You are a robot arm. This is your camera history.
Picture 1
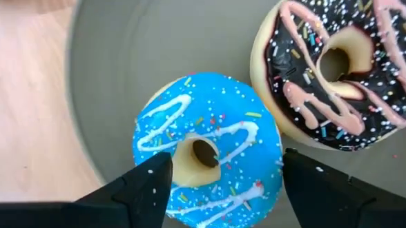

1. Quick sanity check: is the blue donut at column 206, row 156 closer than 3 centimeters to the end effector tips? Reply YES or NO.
YES
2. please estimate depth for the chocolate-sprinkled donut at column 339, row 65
Around 11.3 centimeters
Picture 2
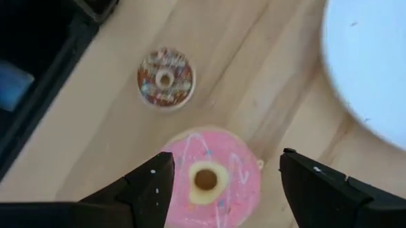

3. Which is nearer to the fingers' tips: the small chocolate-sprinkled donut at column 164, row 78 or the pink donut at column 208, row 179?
The pink donut
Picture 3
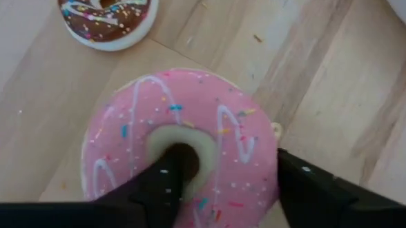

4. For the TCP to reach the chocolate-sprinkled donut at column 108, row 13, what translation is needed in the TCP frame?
5.4 centimeters left, 6.5 centimeters up, 1.4 centimeters forward
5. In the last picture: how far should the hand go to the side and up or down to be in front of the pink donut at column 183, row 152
1.9 centimeters left, 1.1 centimeters up
